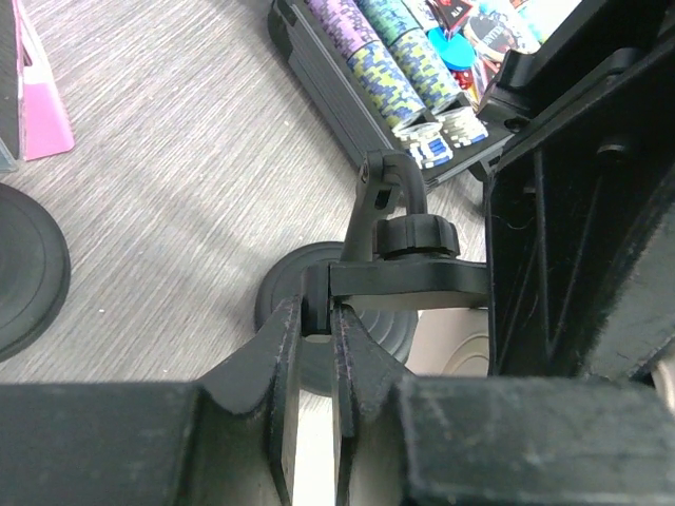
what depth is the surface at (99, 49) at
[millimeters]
330
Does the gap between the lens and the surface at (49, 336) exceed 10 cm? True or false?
True
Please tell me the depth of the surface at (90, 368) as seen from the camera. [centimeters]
25.9
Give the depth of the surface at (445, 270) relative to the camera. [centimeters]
13.7
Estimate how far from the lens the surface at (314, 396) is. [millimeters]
315
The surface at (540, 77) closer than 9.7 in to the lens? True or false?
True
